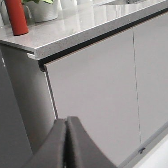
Which of the spot at pixel 7,121 or the spot at pixel 131,75 is the shorter distance from the camera?
The spot at pixel 7,121.
Estimate depth: the spot at pixel 144,38.
112.4 centimetres.
What's the camera depth reading for the spot at pixel 139,129?
132.1 centimetres.
Work out which of the spot at pixel 152,134 and the spot at pixel 120,81 is closer to the camera.
The spot at pixel 120,81.
depth of the spot at pixel 133,98
120.0 centimetres.
